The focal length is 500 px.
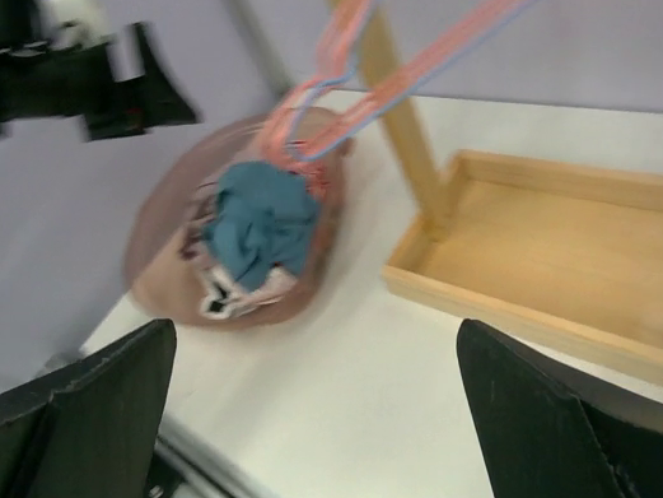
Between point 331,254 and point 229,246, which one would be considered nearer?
point 229,246

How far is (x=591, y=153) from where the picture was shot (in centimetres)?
71.7

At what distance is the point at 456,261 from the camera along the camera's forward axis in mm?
684

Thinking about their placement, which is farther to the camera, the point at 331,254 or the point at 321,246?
the point at 331,254

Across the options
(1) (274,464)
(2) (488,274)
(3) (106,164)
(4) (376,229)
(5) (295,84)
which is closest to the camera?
(1) (274,464)

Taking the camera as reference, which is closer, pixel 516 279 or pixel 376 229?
pixel 516 279

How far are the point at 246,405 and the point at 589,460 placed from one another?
640 mm

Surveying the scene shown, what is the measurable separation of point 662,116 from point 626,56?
10.3 cm

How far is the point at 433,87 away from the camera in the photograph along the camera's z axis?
0.914m

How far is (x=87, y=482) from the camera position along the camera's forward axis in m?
0.092

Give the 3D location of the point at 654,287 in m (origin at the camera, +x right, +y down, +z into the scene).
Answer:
(0.366, 0.044, 0.566)

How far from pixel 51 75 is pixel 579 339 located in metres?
0.577

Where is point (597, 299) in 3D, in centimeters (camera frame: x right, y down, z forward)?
(30.9, 6.0, 58.1)

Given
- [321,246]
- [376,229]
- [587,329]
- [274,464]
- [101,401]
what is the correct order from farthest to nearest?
[376,229]
[321,246]
[274,464]
[587,329]
[101,401]

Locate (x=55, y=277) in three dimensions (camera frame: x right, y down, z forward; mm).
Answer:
(-481, 49, 850)

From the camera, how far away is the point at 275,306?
25.25 inches

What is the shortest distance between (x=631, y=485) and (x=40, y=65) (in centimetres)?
51.7

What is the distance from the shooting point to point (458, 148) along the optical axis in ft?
2.695

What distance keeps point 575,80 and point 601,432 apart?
31.43 inches

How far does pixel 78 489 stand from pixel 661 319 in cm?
60.9

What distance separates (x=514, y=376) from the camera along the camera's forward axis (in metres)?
0.107

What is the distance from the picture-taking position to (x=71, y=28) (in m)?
0.479

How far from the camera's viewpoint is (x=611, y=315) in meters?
0.564
